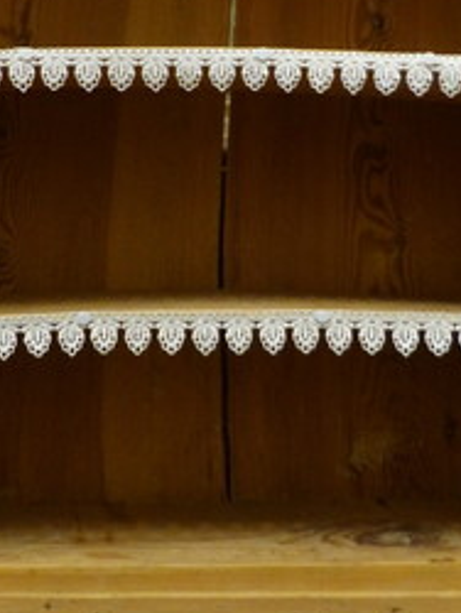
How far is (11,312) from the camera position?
1.15 meters

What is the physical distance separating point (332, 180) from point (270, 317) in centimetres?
35

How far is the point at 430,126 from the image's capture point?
1425mm

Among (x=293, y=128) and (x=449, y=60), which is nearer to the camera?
(x=449, y=60)

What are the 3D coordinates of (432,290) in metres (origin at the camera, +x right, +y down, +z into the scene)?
(0.27, -0.02, 1.44)

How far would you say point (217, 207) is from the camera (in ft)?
4.64

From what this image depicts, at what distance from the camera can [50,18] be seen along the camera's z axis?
1.36 meters

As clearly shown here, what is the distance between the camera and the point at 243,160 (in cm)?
142

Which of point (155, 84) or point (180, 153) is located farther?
point (180, 153)

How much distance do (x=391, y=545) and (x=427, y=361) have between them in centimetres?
30

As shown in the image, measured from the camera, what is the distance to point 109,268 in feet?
4.64

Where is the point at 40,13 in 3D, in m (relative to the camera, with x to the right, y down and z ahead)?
(-0.25, -0.38, 1.36)

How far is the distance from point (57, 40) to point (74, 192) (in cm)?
20

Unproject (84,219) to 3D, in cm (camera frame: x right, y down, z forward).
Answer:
(-19, -11, 141)

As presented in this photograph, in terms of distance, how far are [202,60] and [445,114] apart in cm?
46

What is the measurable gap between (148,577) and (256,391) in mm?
359

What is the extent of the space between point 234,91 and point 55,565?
630 mm

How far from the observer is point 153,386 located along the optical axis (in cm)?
144

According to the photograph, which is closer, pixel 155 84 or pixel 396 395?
pixel 155 84

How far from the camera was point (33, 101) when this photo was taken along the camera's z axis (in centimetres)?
138

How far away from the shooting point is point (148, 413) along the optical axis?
56.6 inches
